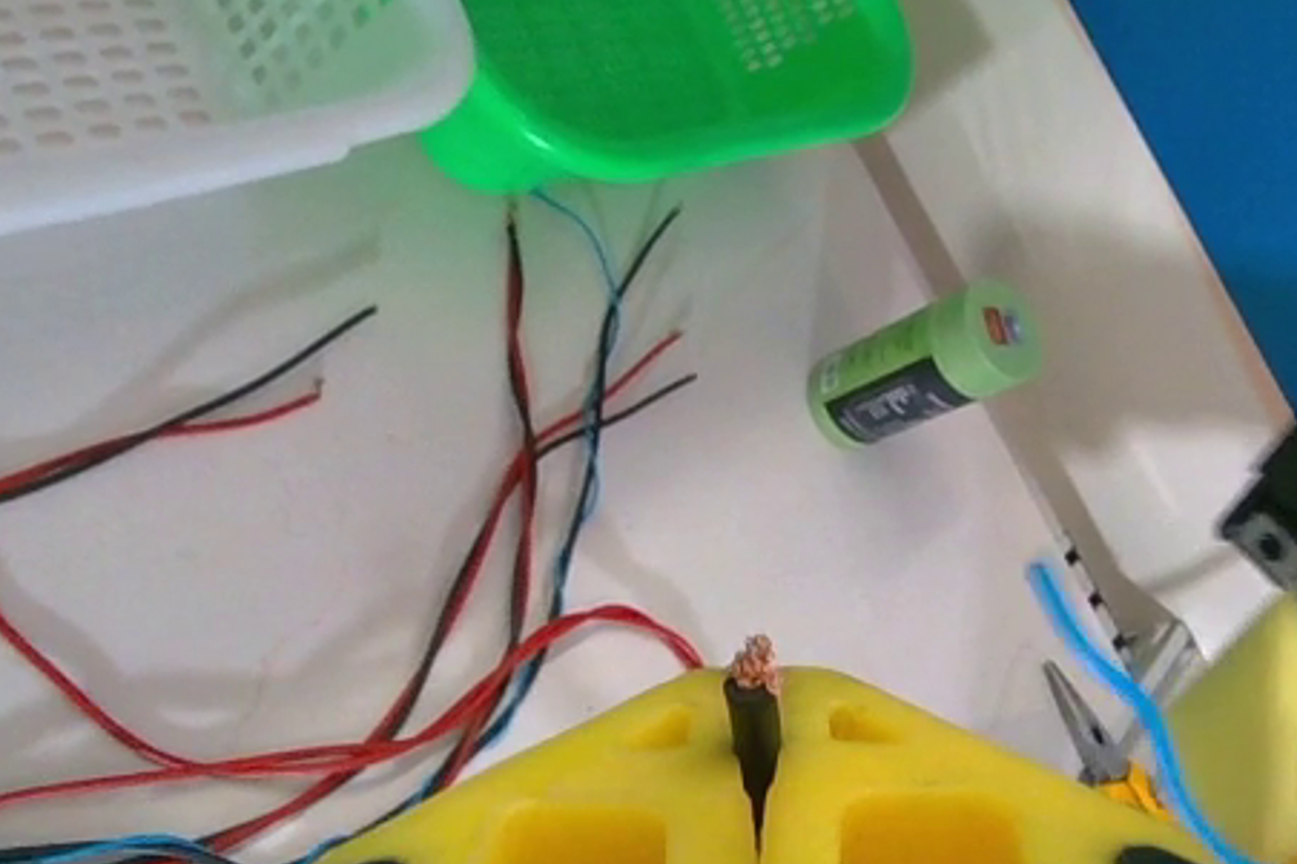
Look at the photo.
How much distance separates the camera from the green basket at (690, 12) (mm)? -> 605 mm
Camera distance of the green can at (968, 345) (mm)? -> 493 mm
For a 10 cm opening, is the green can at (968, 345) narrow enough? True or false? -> true
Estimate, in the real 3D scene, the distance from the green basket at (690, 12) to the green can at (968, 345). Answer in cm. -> 24.3 cm
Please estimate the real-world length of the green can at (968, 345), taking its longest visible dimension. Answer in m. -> 0.115 m
